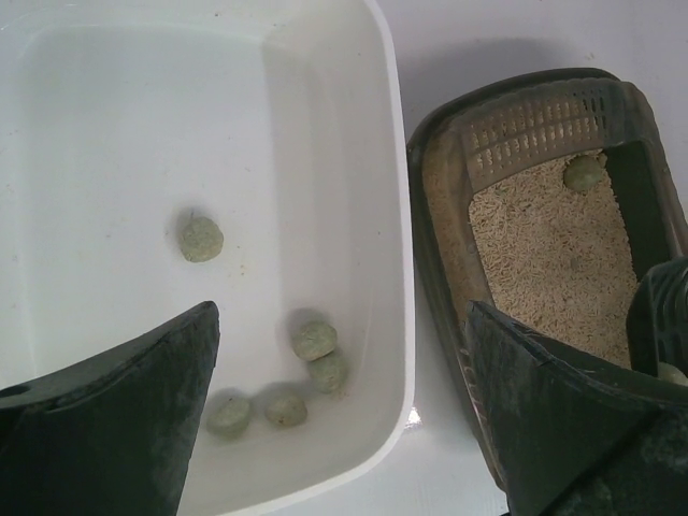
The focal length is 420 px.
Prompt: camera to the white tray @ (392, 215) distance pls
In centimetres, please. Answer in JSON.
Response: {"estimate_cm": 29.9}

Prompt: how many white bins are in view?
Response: just one

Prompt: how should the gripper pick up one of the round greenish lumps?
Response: gently, with a light grip

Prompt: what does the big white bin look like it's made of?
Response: It looks like smooth white plastic.

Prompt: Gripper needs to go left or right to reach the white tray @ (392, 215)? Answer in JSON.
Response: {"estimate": "right"}

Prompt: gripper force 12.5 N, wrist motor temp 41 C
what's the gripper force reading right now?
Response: 12.5 N

